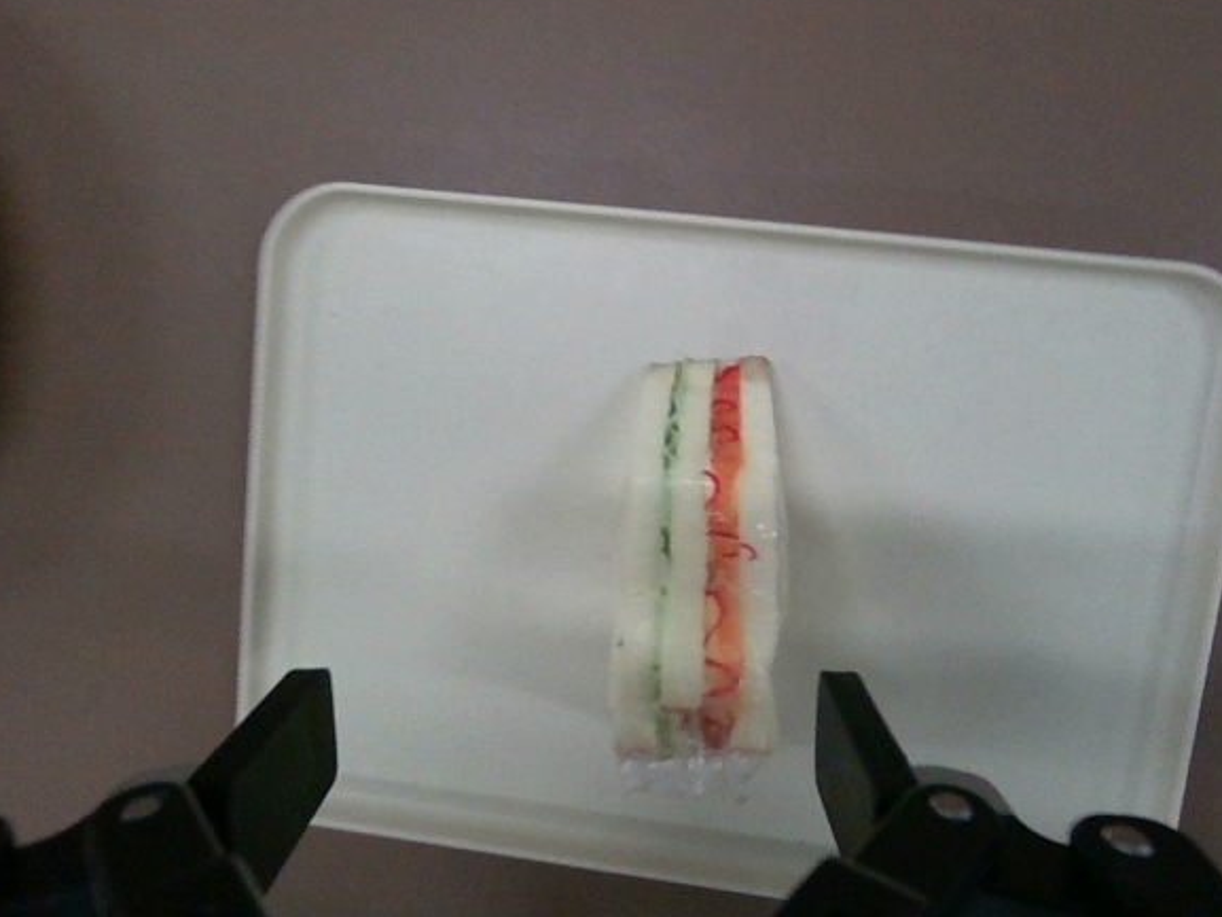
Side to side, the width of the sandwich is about 5 cm.
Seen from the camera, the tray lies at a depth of 33 cm.
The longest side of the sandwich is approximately 14 cm.
